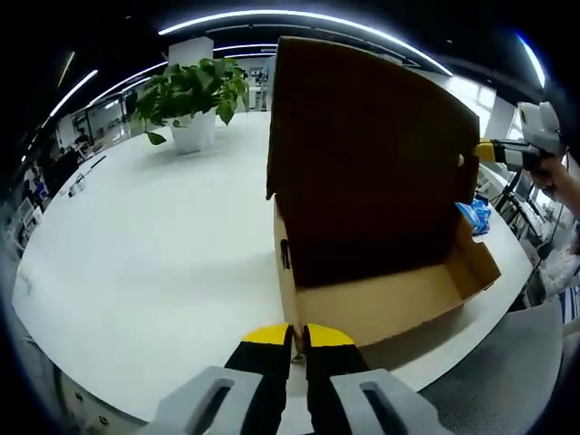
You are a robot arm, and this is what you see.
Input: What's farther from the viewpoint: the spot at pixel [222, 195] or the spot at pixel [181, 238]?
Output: the spot at pixel [222, 195]
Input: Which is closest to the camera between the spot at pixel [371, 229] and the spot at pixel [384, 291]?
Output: the spot at pixel [384, 291]
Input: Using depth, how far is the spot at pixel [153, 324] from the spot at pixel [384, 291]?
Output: 28.7 cm
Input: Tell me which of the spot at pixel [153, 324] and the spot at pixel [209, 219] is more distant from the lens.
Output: the spot at pixel [209, 219]
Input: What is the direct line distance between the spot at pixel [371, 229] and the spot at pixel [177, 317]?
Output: 27.0 cm
